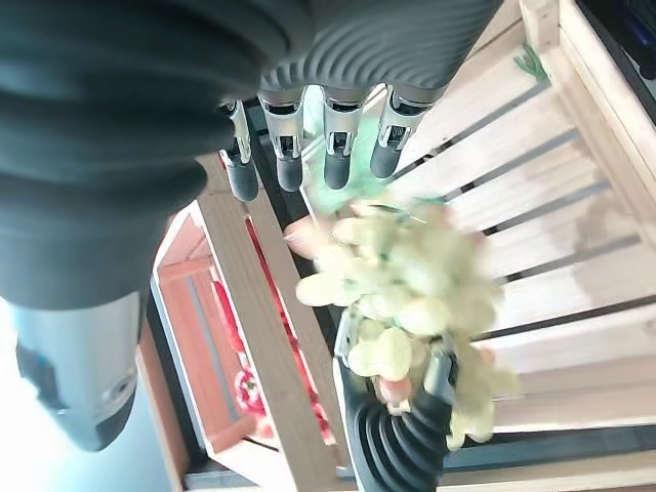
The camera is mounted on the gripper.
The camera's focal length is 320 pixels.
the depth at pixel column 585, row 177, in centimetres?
40.4 centimetres
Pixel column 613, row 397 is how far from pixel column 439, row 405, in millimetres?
296 millimetres
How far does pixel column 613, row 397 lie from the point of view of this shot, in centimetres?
33.9 centimetres
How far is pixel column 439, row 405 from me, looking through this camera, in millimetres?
179 millimetres
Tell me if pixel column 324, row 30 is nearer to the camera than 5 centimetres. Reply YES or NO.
NO
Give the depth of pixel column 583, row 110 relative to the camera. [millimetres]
362 millimetres
